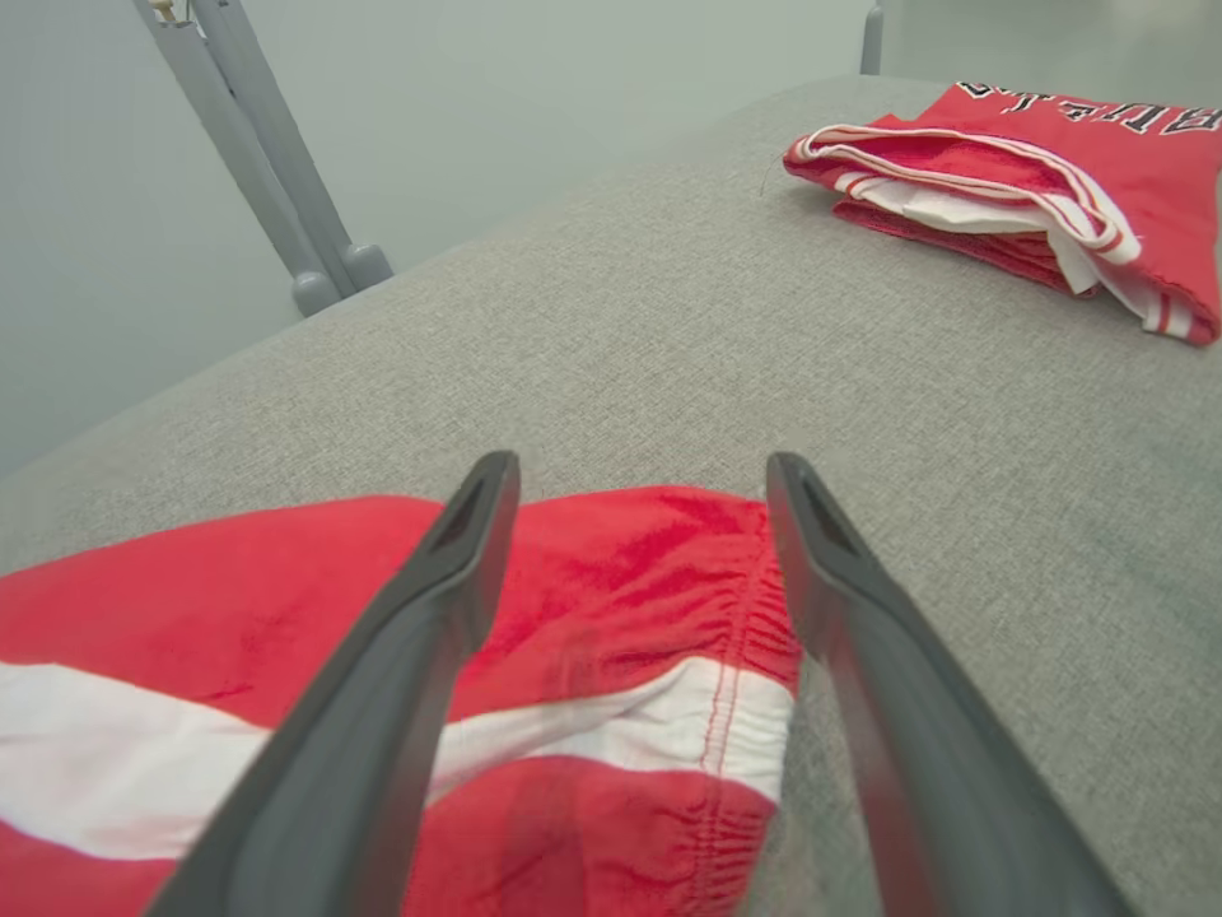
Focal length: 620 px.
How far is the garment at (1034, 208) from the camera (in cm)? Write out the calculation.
True size ≈ 16.4 cm
Edge pixels: (833, 189), (1217, 227)
Apparent size = sqrt((1217 - 833)^2 + (227 - 189)^2) = 386 px
Depth = focal length * true size / apparent size = 620 * 16.4 / 386 = 26.3 cm
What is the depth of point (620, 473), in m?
0.21
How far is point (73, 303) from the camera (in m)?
0.48
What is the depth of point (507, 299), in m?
0.30
